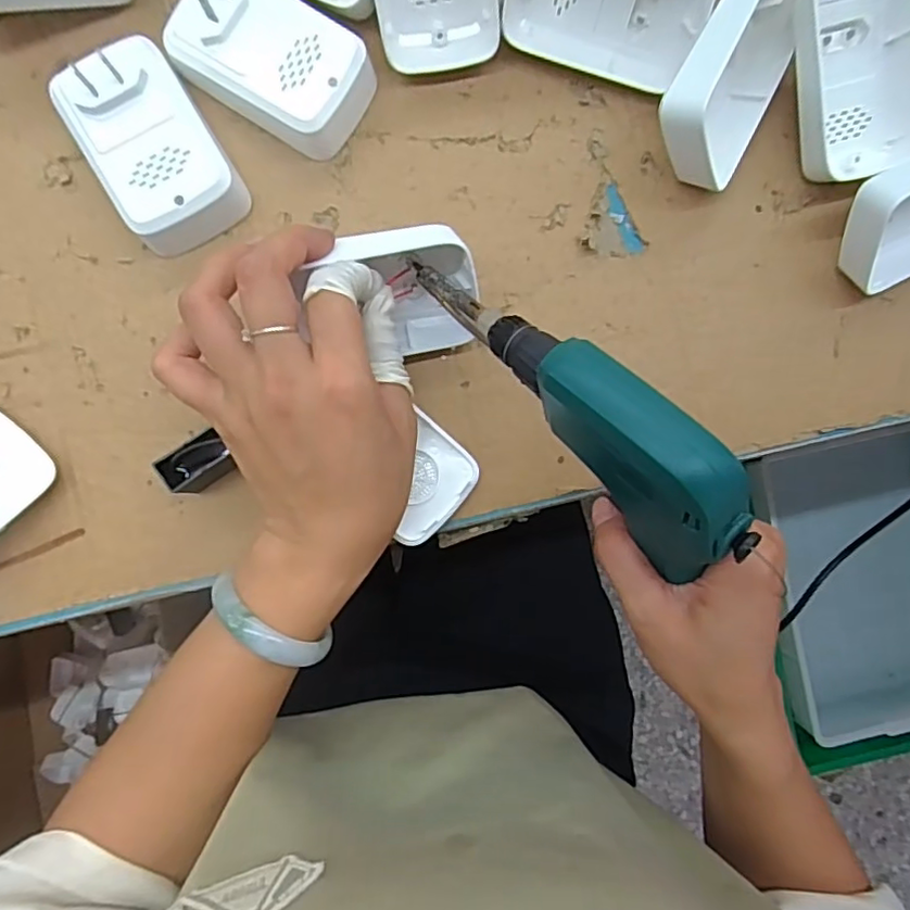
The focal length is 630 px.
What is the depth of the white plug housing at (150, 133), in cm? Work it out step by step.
Endpoints: (89, 54), (209, 241)
Physical span ≈ 10.7 cm
Span in pixels = √((209 - 89)² + (241 - 54)²) = 222 px
Depth = focal length × physical span / span in pixels = 630 × 10.7 / 222 = 30.4 cm
